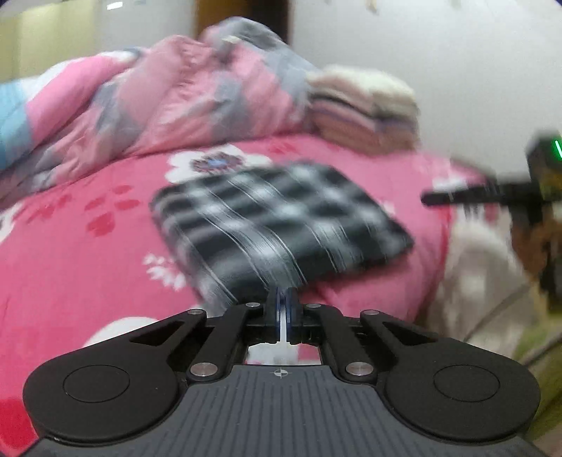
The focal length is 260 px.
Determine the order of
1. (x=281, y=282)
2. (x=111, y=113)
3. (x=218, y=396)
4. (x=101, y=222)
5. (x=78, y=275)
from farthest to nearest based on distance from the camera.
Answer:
(x=111, y=113), (x=101, y=222), (x=78, y=275), (x=281, y=282), (x=218, y=396)

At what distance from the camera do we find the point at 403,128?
655 millimetres

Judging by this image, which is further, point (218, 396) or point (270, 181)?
point (270, 181)

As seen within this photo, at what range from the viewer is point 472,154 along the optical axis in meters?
1.14

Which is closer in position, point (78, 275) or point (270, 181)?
point (78, 275)

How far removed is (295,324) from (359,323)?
2.5 centimetres

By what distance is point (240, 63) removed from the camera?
71.4 cm

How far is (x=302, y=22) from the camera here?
5.631ft

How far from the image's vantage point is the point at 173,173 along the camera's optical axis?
1.691 ft

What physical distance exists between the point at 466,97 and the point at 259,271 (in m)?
1.53

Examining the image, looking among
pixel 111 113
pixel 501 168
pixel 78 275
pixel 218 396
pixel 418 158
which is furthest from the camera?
pixel 501 168

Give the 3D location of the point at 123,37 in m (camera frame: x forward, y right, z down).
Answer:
(1.583, -1.438, -1.753)

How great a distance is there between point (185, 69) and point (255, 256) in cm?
76.2

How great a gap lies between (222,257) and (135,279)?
10.4cm

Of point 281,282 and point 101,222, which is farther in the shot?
point 101,222

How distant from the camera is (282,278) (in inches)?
7.93

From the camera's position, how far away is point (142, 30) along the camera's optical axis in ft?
5.46

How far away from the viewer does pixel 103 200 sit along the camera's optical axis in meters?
0.40

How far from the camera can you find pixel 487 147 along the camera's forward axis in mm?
1056

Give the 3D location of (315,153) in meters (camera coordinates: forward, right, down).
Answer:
(0.648, 0.086, -0.195)

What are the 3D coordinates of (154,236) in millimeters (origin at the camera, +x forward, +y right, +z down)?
(303, -159, 7)

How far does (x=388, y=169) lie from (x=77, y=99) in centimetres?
80.6

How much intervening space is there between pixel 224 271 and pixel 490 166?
1.52 metres
